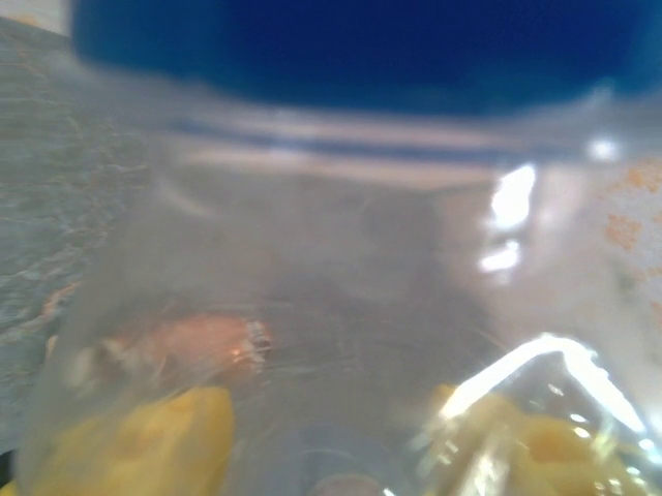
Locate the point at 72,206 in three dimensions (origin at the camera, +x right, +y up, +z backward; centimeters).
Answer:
(-21.9, 3.7, -35.0)

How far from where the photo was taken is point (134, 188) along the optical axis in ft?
1.284

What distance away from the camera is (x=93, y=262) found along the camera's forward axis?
0.344m

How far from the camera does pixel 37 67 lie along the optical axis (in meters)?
0.375

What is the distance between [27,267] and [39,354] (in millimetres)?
69

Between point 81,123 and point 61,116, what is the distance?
1.6 cm

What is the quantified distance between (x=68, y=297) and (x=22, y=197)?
9.0 centimetres

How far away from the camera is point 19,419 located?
0.913 feet

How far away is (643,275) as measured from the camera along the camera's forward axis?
1.940ft

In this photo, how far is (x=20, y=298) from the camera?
30.2cm

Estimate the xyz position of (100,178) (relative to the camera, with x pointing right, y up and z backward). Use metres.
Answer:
(-0.208, 0.065, -0.374)

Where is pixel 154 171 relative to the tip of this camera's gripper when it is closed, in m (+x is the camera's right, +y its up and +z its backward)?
(-0.175, 0.114, -0.317)

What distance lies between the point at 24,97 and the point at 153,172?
0.121 metres

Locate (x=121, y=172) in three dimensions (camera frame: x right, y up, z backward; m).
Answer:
(-0.197, 0.074, -0.389)

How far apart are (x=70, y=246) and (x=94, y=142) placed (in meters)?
0.110

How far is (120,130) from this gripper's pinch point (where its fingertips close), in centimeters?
40.3

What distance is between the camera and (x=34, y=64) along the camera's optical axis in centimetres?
37.4

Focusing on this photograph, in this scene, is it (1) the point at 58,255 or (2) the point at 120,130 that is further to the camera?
(2) the point at 120,130

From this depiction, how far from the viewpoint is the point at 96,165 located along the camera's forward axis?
1.234ft

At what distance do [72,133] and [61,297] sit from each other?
156mm

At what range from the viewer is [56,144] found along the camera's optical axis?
0.360 m
